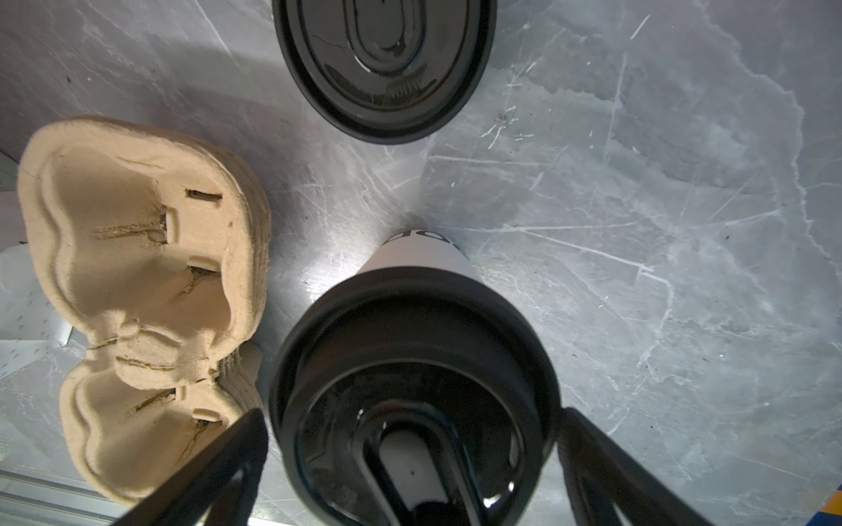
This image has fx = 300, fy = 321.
Operator: how much do we translate the arm in the plane normal to the approach direction to target the brown cup carrier
Answer in mm. Answer in JSON. Count left and up as positive.
Robot: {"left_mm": 146, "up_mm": 36}
Operator: Tell me the along-axis distance from the gripper's tips to the brown cup carrier. Answer in mm. Answer in JSON.
Robot: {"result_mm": 99}
